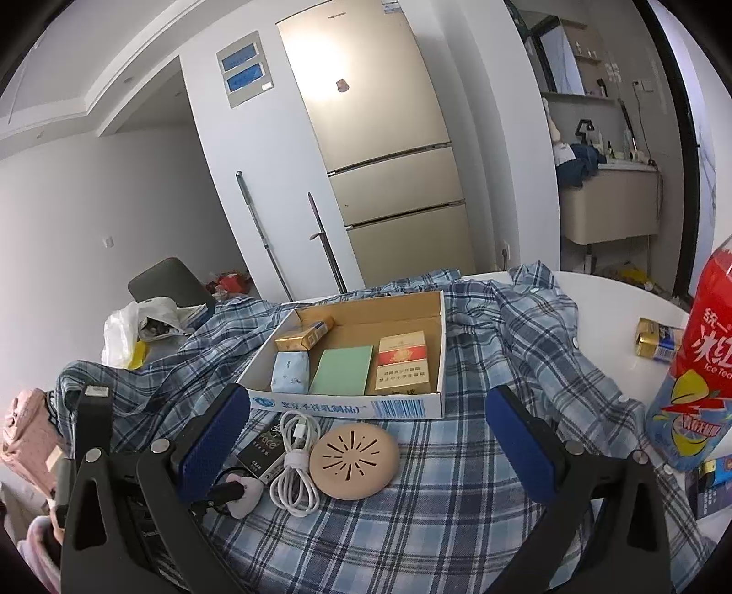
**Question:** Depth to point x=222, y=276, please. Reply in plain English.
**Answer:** I'd say 3.022 metres.

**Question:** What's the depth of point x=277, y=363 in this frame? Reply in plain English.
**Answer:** 0.337 metres.

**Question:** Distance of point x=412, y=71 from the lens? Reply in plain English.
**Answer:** Estimated at 0.791 metres.

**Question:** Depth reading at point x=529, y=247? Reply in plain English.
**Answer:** 1.170 metres or so.

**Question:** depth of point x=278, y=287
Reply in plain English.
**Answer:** Maybe 1.964 metres.

